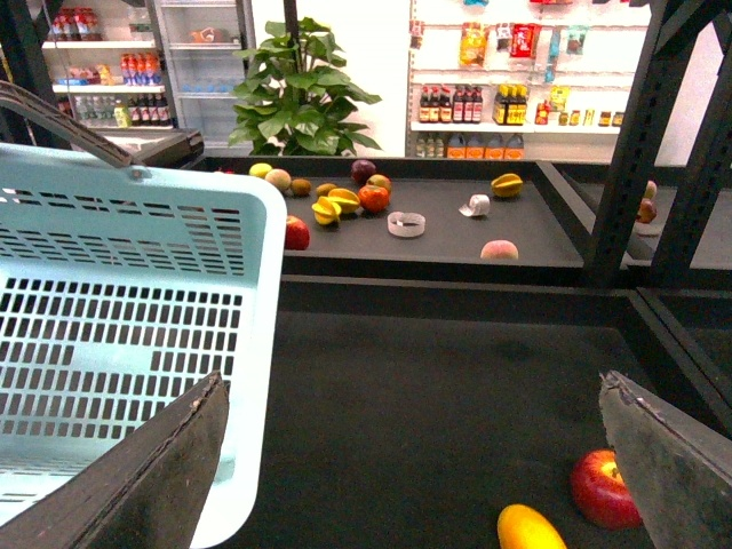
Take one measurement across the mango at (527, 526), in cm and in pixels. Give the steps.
True size ≈ 5.7 cm
Endpoints: (496, 526), (553, 526)
Apparent size = 553 − 496 = 57 px
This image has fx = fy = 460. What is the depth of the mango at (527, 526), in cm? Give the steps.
Depth = focal length × true size ÷ apparent size = 460 × 5.7 ÷ 57 = 46.0 cm
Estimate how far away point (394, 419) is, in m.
0.647
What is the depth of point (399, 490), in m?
0.552
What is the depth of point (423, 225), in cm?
117.6
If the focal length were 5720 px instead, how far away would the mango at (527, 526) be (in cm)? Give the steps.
Depth = focal length × true size ÷ apparent size = 5720 × 5.7 ÷ 57 = 572.0 cm
